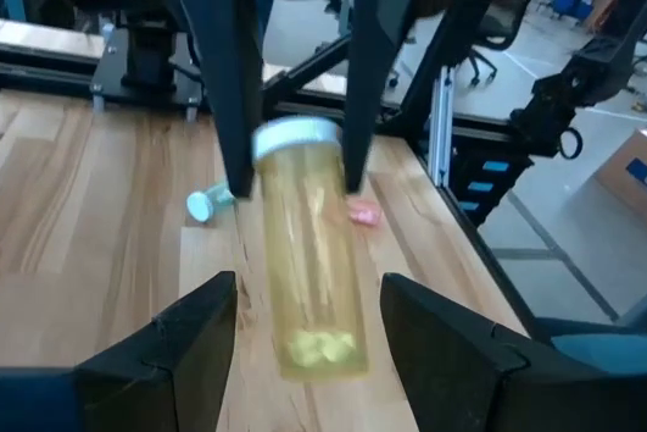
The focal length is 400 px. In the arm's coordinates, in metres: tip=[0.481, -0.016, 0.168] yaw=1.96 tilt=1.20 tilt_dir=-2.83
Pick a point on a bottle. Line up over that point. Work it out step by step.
Bottle: pixel (311, 264)
Going straight down, the gripper lands at: (316, 291)
Offset right in the image ≈ -0.004 m
Offset up in the image ≈ 0.000 m
Image right, in the arm's axes = (cos(yaw), sin(yaw)) = (cos(1.96), sin(1.96)) = (-0.379, 0.925)
Image up, in the arm's axes = (-sin(yaw), cos(yaw)) = (-0.925, -0.379)
Move = offset right × image right + offset up × image up = -0.004 × (-0.379, 0.925) + 0.000 × (-0.925, -0.379) = (0.002, -0.004) m
Target = tip + move = (0.481, -0.016) + (0.002, -0.004) = (0.483, -0.020) m
Length of the move = √(0.002² + (-0.004)²) = 0.004 m
Lined up before moving (within 0.02 m)? 0.004 < 0.02, so yes
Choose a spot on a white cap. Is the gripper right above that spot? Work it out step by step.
White cap: pixel (200, 208)
Going straight down, the gripper lands at: (316, 291)
Offset right in the image ≈ -0.053 m
Offset up in the image ≈ 0.205 m
Image right, in the arm's axes = (cos(yaw), sin(yaw)) = (cos(1.96), sin(1.96)) = (-0.379, 0.925)
Image up, in the arm's axes = (-sin(yaw), cos(yaw)) = (-0.925, -0.379)
Move = offset right × image right + offset up × image up = -0.053 × (-0.379, 0.925) + 0.205 × (-0.925, -0.379) = (-0.170, -0.127) m
Target = tip + move = (0.481, -0.016) + (-0.170, -0.127) = (0.311, -0.143) m
Length of the move = √((-0.170)² + (-0.127)²) = 0.212 m
Lined up (within 0.02 m)? 0.212 ≥ 0.02, so no
